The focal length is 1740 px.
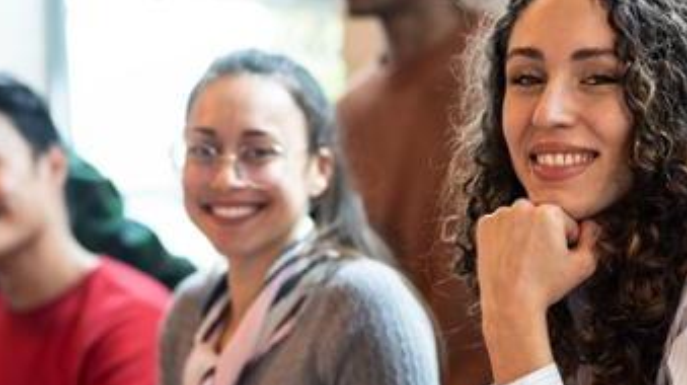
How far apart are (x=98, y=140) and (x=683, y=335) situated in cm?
235

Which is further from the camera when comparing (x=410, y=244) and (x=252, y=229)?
(x=410, y=244)

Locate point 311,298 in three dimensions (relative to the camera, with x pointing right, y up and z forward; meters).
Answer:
(-0.04, -0.12, 2.02)

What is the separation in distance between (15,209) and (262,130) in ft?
2.38

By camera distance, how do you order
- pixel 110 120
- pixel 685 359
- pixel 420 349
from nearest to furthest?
pixel 685 359 → pixel 420 349 → pixel 110 120

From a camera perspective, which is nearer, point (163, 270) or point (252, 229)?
point (252, 229)

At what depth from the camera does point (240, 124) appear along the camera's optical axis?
212 centimetres

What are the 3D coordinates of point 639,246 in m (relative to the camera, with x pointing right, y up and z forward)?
(0.25, -0.05, 1.47)

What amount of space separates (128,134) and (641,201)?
245cm

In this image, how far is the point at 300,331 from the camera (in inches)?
79.3

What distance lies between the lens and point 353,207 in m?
2.22

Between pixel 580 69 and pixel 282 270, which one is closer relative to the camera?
pixel 580 69

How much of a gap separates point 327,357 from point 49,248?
0.85 m

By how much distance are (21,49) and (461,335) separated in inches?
50.8

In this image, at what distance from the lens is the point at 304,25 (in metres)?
5.86

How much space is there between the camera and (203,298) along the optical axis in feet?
7.35

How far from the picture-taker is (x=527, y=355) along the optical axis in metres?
1.43

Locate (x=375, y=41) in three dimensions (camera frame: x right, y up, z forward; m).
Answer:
(0.06, 0.27, 3.12)

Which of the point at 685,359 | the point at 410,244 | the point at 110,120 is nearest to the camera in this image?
the point at 685,359

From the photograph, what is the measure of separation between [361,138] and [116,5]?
144 cm

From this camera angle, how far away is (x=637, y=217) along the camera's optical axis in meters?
1.49

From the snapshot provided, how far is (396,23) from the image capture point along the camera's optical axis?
9.23ft

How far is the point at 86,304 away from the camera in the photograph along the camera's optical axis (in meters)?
2.59
